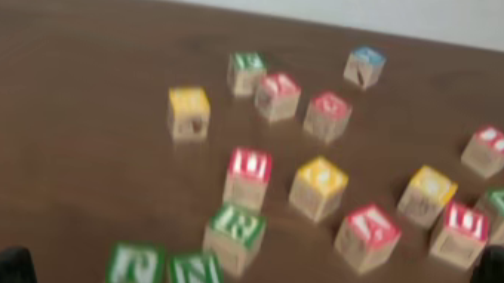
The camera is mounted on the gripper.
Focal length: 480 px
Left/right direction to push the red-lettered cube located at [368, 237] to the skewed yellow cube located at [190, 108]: left.
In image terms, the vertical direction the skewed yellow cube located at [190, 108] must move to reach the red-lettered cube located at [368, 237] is down.
